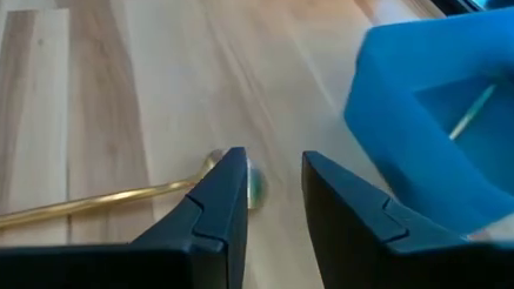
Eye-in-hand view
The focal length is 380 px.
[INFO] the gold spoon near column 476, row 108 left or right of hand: right
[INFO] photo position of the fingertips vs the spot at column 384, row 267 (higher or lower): higher
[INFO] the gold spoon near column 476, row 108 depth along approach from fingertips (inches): 7
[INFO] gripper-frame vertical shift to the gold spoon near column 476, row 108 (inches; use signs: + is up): -2
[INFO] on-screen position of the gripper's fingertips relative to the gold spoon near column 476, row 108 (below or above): below
